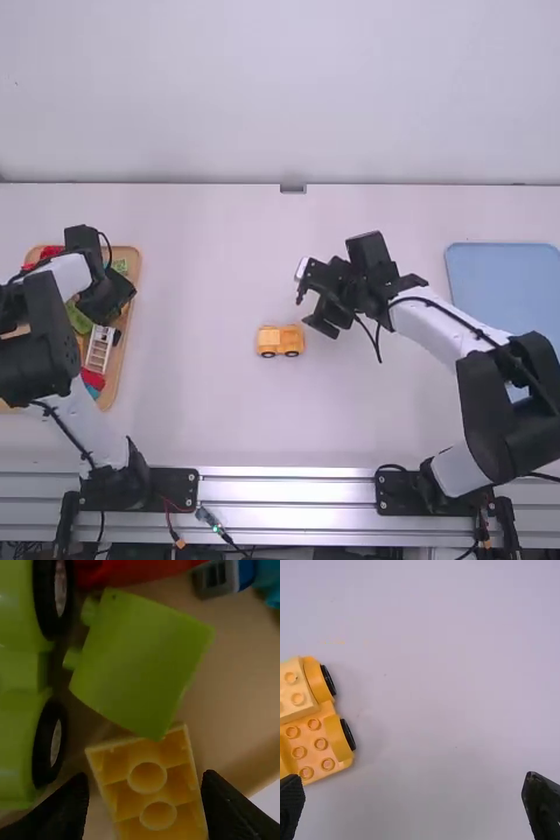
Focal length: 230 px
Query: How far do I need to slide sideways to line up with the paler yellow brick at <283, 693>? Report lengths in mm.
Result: left 88 mm
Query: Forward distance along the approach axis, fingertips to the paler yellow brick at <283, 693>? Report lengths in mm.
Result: 72 mm
